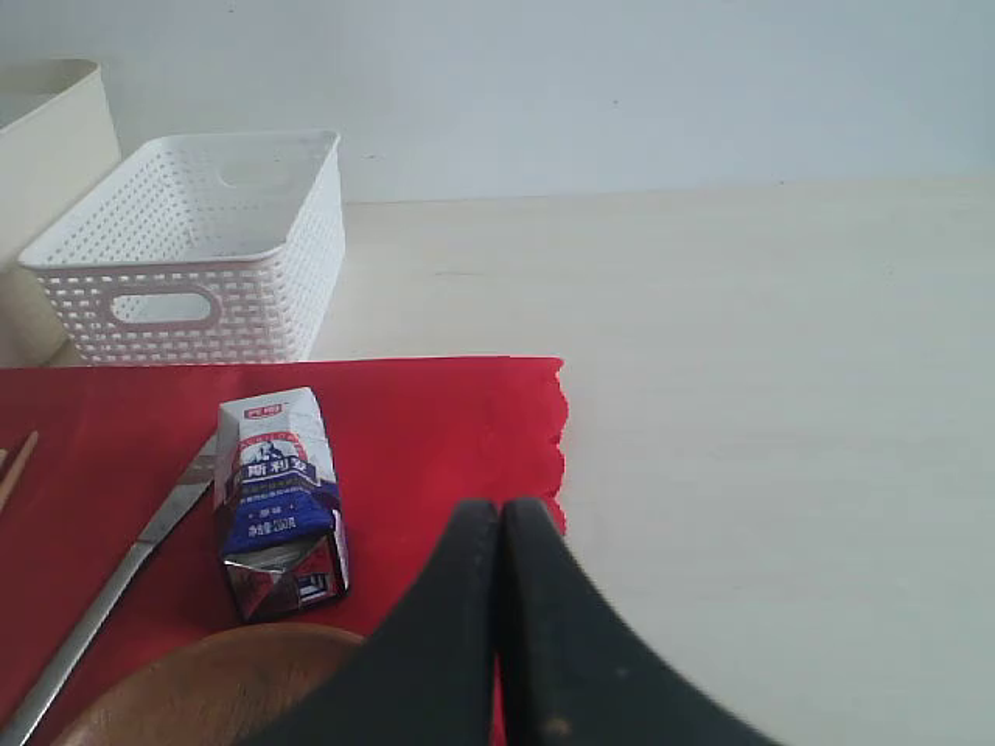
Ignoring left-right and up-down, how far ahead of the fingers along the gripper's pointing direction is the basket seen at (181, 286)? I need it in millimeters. Close to 305 mm.
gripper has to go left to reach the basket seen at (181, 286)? Yes
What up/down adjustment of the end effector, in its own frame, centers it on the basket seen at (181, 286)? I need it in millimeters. It's 45 mm down.
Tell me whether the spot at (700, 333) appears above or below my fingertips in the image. The spot at (700, 333) appears above the fingertips in the image.
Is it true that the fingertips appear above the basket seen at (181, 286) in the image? No.
